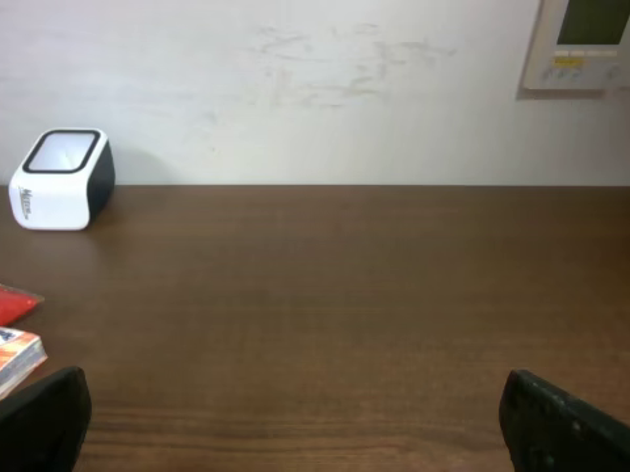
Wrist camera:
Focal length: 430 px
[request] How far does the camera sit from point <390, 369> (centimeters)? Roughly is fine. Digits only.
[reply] 33
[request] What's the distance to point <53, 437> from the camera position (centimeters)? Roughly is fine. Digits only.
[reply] 8
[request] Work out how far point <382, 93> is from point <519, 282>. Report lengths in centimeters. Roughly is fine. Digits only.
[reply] 30
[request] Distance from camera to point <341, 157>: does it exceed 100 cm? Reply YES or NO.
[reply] NO
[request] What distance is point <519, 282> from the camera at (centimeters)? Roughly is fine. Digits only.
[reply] 44
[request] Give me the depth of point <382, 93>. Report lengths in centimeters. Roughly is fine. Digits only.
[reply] 58
